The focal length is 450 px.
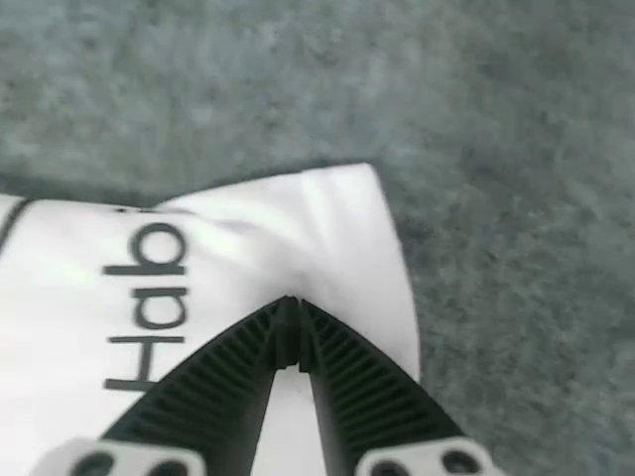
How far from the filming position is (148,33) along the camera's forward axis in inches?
4.38

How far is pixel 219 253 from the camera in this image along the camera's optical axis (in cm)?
11.5

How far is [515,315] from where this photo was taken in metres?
0.13

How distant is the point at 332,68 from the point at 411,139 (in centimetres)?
2.8

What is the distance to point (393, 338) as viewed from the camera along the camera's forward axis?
123 mm

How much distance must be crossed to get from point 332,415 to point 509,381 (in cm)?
6.9

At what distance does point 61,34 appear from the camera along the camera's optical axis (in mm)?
109

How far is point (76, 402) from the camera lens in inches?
4.54

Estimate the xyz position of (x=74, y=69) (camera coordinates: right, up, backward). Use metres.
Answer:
(-0.062, 0.042, -0.111)

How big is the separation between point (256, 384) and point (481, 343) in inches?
2.69

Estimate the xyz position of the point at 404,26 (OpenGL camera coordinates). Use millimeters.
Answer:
(20, 55, -117)

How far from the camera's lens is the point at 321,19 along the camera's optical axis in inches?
4.51

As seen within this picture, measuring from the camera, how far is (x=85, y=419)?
0.12 meters

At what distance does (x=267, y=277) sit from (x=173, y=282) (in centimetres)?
2.4

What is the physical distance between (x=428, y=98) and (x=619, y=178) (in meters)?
0.06

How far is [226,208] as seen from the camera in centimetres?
11.4

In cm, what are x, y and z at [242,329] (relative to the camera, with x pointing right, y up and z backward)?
(-2.1, -2.2, -11.0)

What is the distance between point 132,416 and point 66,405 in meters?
0.05
